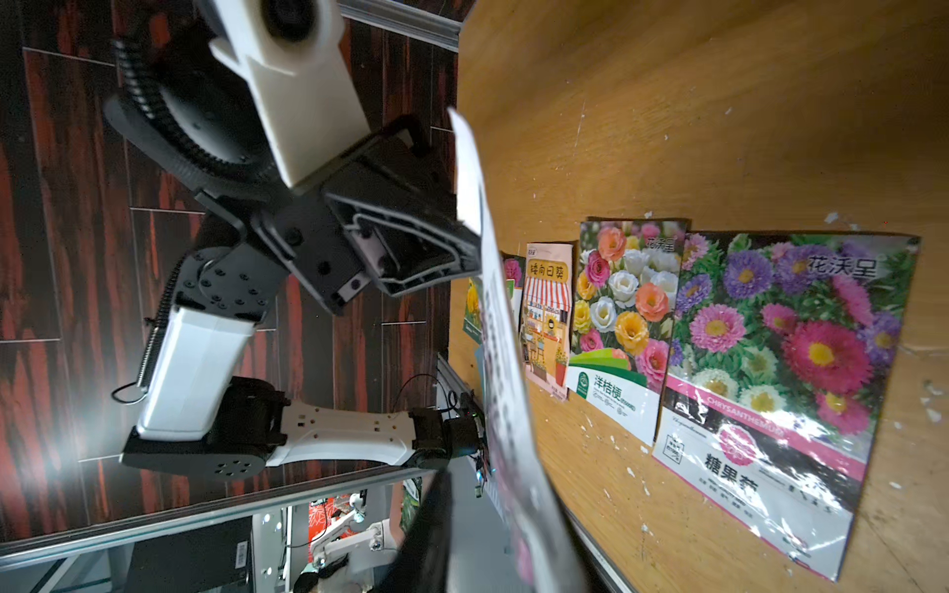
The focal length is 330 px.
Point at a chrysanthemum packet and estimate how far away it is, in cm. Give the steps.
Position in the image: (789, 305)
Endpoints: (741, 520), (804, 234)
Size in the image = √((804 - 741)² + (520 - 234)²) = 293 px
Physical size ≈ 17.2 cm
Depth = focal length × physical size / size in the image = 330 × 17.2 / 293 = 19.4 cm
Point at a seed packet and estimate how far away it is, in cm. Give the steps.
Position in the image: (630, 252)
Endpoints: (607, 414), (634, 220)
Size in the image = √((634 - 607)² + (414 - 220)²) = 196 px
Physical size ≈ 17.3 cm
Depth = focal length × physical size / size in the image = 330 × 17.3 / 196 = 29.1 cm
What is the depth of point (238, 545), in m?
0.913
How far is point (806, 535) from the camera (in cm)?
18.6
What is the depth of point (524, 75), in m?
0.469
